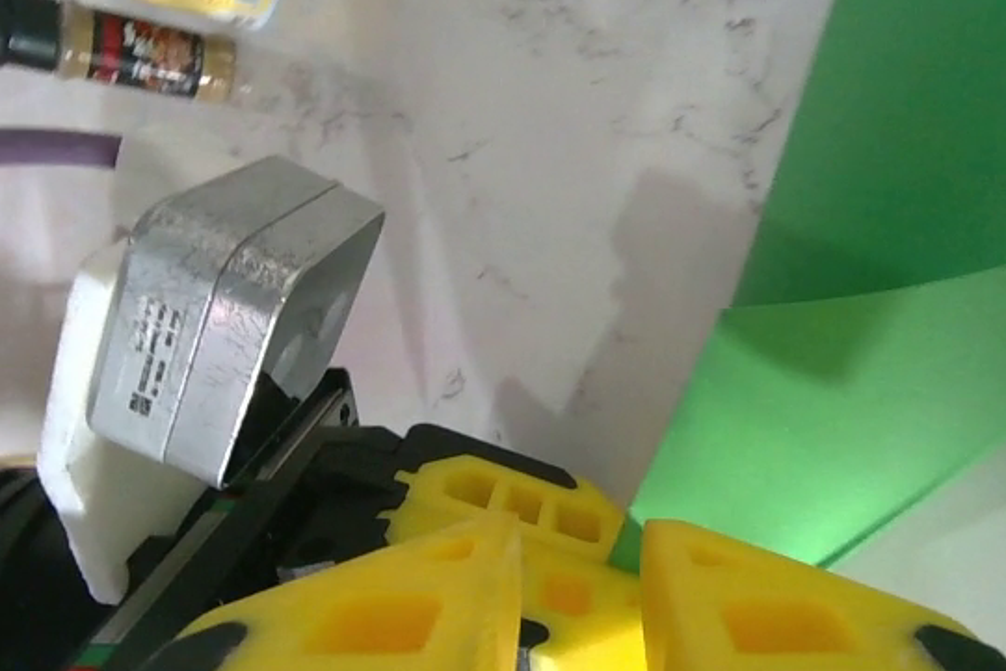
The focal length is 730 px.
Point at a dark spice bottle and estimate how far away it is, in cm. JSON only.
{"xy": [69, 39], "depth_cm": 34.9}
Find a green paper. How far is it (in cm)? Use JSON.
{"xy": [962, 255], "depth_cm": 11.3}
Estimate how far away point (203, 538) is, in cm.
13.6
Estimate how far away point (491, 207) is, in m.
0.216
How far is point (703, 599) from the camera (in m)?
0.069
